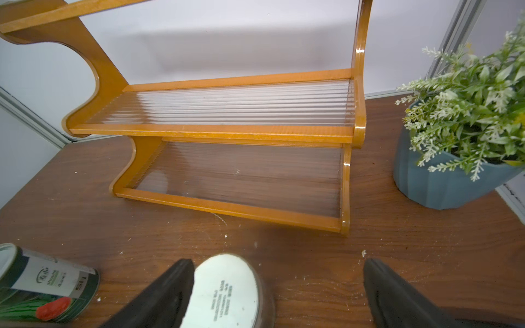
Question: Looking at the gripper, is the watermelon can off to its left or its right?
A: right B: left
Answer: B

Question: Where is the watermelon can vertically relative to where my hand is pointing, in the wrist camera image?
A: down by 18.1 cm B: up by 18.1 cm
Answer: A

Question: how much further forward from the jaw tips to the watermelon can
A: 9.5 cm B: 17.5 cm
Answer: A

